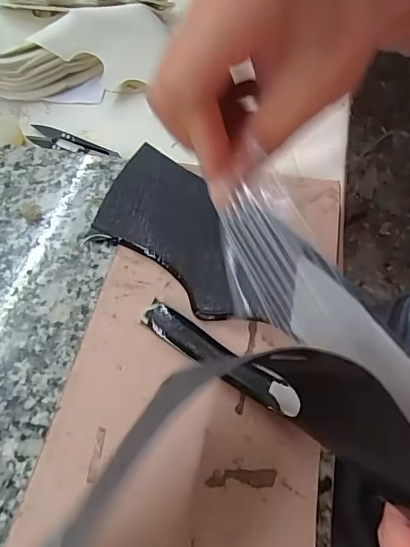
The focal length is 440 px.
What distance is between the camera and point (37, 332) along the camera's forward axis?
0.920 feet

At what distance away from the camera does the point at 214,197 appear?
199 mm

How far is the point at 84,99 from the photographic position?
41.9 centimetres

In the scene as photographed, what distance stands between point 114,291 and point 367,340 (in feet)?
0.525

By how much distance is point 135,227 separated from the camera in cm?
30.4

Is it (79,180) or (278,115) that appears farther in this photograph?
(79,180)

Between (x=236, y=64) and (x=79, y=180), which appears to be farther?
(x=79, y=180)

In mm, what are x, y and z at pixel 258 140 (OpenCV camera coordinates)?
(23, -57, 183)

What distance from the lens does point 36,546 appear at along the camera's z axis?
21.5 cm

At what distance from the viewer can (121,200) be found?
1.026ft

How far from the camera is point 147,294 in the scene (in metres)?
0.289

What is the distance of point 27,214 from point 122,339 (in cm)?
12.6

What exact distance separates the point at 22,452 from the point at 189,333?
0.110 metres

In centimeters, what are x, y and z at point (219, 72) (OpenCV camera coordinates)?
(0.6, -7.5, 15.8)

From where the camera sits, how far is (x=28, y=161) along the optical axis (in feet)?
1.148

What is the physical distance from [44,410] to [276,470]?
131 millimetres

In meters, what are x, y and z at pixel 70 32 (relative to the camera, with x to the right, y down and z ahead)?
(-0.130, -0.231, 0.402)

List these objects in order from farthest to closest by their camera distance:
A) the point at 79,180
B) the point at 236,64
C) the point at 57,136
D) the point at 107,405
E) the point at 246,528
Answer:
the point at 57,136 → the point at 79,180 → the point at 107,405 → the point at 246,528 → the point at 236,64

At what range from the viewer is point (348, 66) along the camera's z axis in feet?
0.564

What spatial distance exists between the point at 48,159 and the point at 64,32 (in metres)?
0.149

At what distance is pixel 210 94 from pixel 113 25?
319mm

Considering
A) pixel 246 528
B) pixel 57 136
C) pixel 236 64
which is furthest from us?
pixel 57 136

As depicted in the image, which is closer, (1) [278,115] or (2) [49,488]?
(1) [278,115]
